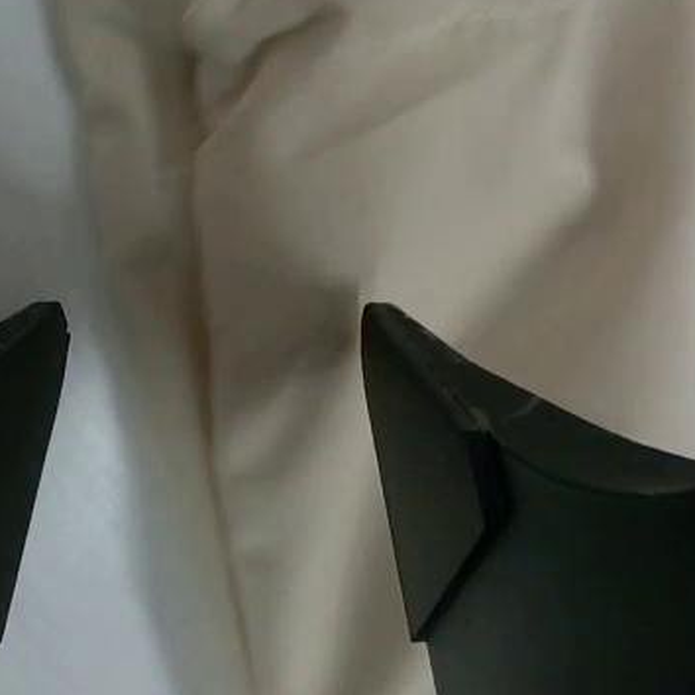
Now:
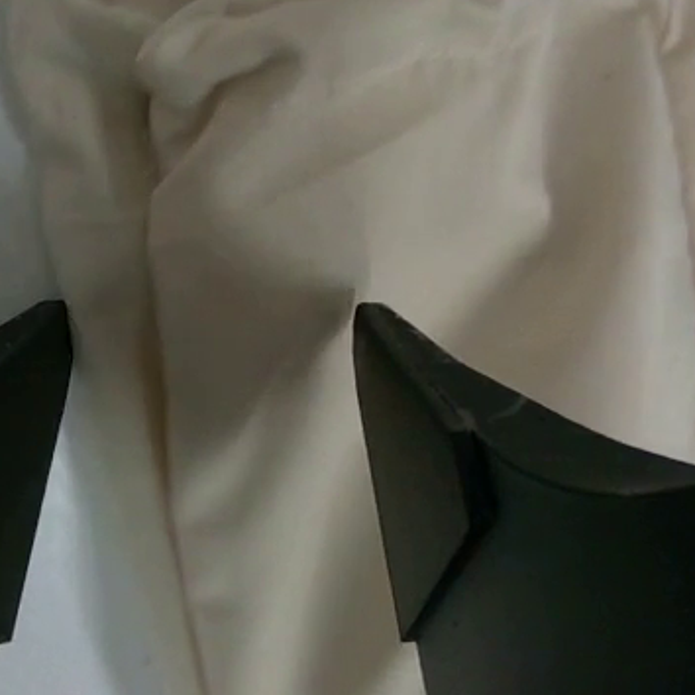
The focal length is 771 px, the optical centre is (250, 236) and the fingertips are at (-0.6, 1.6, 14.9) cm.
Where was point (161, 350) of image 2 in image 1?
[205, 311]
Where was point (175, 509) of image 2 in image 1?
[218, 463]
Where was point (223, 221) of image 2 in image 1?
[265, 176]
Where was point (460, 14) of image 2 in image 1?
out of view
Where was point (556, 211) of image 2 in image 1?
[599, 180]
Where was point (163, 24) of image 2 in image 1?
out of view
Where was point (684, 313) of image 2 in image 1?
out of view
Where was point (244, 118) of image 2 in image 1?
[287, 73]
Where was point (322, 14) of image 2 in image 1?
out of view
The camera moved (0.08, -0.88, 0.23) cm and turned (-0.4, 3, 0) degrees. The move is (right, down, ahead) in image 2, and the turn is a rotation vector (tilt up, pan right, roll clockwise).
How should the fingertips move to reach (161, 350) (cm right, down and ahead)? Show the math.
In image 1: (205, 311)
Lens distortion: small
Corrected for the turn = (205, 311) rotated by (0.4, -3, 0) degrees = (164, 306)
Shift in y = 306 - 350 = -44 px
Pixels from centre = 306 - 236 = 70 px
Depth = (focal length * move down - pixels from centre * move ahead) / shift = (771 * (-0.88) - 70 * 0.23) / (-44) = (-678.48 - 16.1) / (-44) = -694.58 / (-44) = 15.8 cm
Right of the camera = (x - centre x) * depth / focal length = (161 - 250) * 15.8 / 771 = -1.8 cm
Down from the camera = (y - centre y) * depth / focal length = (350 - 236) * 15.8 / 771 = 2.3 cm
From the fingertips = (right, down, depth) - fingertips = (-1.8, 2.3, 15.8) - (-0.6, 1.6, 14.9) = (-1.2, 0.7, 0.9) cm
Between the fingers? maybe
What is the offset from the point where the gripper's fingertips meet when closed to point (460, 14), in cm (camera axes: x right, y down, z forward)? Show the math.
In image 1: out of view, so can't triangulate
Estimated depth: about 17.0 cm
Right of the camera = (x - centre x) * depth / focal length = (460 - 250) * 17.0 / 771 = 4.6 cm
Down from the camera = (y - centre y) * depth / focal length = (14 - 236) * 17.0 / 771 = -4.9 cm
From the fingertips = (right, down, depth) - fingertips = (4.6, -4.9, 17.0) - (-0.6, 1.6, 14.9) = (5.2, -6.5, 2.1) cm
Between the fingers? no
